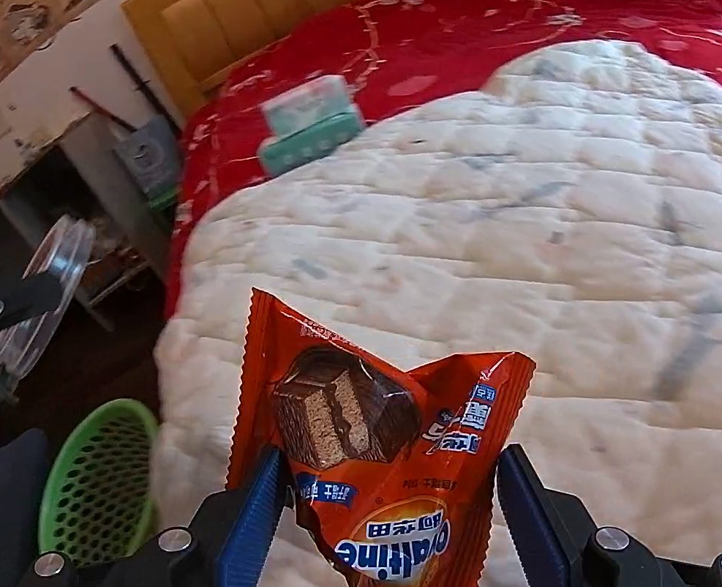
Range to pixel column 238, row 225, in meters? 0.52
Pixel column 296, row 431 closer than pixel column 673, row 100? Return a boolean. true
How do pixel column 221, row 579 and pixel column 396, row 50 compare, which is closer to the camera? pixel column 221, row 579
